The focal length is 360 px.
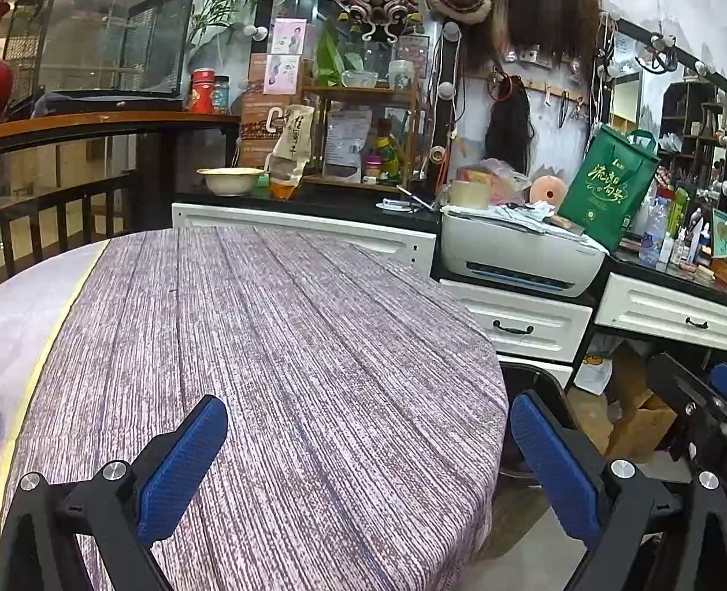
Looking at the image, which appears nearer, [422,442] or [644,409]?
[422,442]

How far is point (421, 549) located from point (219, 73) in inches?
62.54

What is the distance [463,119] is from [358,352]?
1.011 meters

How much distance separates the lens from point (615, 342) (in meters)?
1.146

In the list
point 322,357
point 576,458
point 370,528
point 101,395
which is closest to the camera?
point 576,458

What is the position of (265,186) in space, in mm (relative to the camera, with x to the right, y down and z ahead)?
(-298, -330, 1015)

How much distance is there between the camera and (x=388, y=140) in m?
1.042

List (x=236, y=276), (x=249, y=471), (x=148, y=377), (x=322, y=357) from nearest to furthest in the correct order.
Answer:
(x=249, y=471), (x=148, y=377), (x=322, y=357), (x=236, y=276)

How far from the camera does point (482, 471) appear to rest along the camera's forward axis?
0.737 feet

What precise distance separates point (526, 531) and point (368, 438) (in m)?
0.498

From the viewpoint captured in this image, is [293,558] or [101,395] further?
[101,395]

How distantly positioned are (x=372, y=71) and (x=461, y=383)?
1072mm

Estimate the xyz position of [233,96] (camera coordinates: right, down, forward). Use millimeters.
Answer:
(-515, -780, 1170)

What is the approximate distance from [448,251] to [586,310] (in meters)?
0.410

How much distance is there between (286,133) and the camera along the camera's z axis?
0.887 meters

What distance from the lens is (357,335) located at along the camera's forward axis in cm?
38.7

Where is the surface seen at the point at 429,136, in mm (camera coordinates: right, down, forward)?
(211, -511, 1047)

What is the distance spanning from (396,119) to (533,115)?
0.477 metres

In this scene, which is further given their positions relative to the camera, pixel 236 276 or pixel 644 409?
pixel 644 409

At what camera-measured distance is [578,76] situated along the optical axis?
888 millimetres

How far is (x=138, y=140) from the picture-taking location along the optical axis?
1.267 meters

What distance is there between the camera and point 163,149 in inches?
50.76

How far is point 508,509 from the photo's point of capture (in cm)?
43.4
